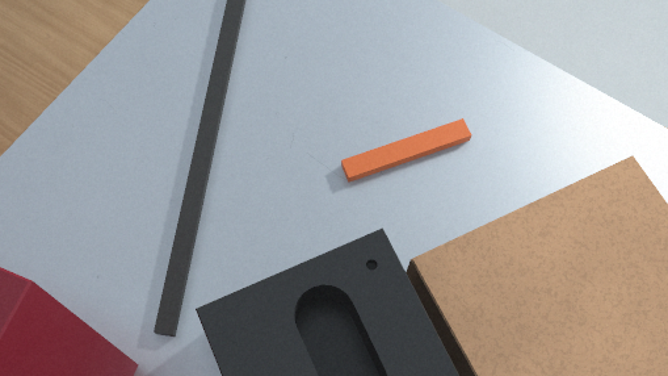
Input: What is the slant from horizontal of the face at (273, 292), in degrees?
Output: approximately 0 deg
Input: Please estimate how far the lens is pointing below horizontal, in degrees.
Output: approximately 67 deg
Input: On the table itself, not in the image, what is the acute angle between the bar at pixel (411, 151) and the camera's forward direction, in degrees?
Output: approximately 67 deg
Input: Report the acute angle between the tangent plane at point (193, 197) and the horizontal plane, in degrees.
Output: approximately 1 deg
